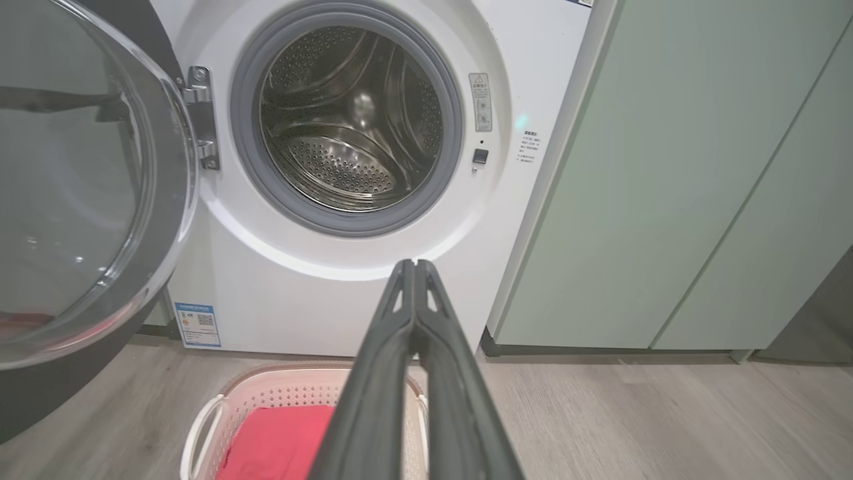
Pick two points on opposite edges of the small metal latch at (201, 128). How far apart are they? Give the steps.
Real size ≈ 14.1 cm
Endpoints: (194, 66), (206, 168)
Size in pixels = √((206 − 194)² + (168 − 66)²) = 103 px
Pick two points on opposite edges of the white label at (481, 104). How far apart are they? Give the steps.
Real size ≈ 8.2 cm
Endpoints: (478, 73), (485, 131)
Size in pixels = √((485 − 478)² + (131 − 73)²) = 58 px
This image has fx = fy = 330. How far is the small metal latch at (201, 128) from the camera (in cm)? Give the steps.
Distance = focal length × real size ÷ size in pixels = 330 × 14.1 ÷ 103 = 45.2 cm
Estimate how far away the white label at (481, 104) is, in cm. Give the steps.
Distance = focal length × real size ÷ size in pixels = 330 × 8.2 ÷ 58 = 46.7 cm
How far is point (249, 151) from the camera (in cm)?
48.1
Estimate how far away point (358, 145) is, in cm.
76.8
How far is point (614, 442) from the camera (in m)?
0.653
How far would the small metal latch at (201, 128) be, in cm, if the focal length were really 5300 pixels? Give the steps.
Distance = focal length × real size ÷ size in pixels = 5300 × 14.1 ÷ 103 = 725.5 cm
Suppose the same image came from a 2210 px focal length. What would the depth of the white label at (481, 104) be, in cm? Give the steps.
Distance = focal length × real size ÷ size in pixels = 2210 × 8.2 ÷ 58 = 312.4 cm
